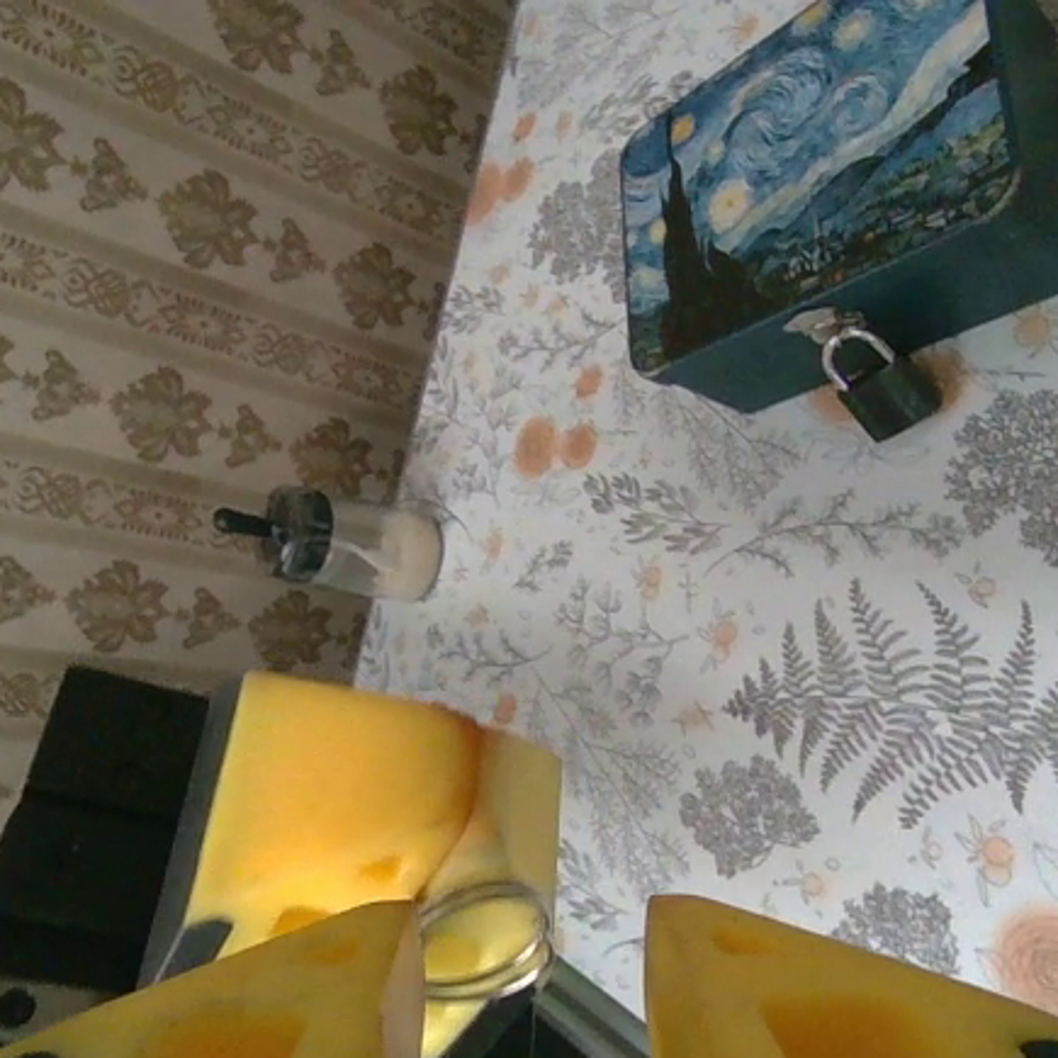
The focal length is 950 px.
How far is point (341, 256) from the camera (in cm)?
73.6
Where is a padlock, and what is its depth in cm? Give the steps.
Location: (891, 395)
Edges: (840, 331), (914, 424)
Span in pixels = √((914 - 840)² + (424 - 331)²) = 119 px
Actual span ≈ 5.0 cm
Depth = focal length · actual span / span in pixels = 950 · 5.0 / 119 = 39.9 cm
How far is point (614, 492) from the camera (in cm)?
53.6
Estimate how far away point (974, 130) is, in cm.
32.1
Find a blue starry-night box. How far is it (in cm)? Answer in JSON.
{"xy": [874, 169], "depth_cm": 35.0}
